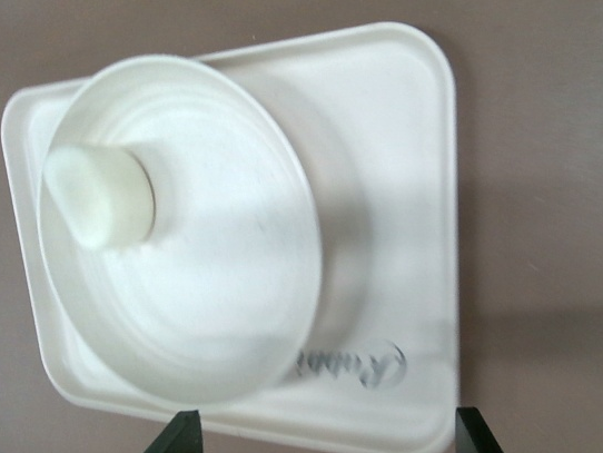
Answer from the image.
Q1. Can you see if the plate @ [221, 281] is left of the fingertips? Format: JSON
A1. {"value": true}

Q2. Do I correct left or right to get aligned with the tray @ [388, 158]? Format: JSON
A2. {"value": "right"}

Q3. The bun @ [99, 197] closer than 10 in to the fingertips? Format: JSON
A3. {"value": true}

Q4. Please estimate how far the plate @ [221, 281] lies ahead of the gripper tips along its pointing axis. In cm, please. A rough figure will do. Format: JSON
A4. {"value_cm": 10}

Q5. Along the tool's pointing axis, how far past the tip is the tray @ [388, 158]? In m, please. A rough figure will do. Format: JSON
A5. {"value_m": 0.06}

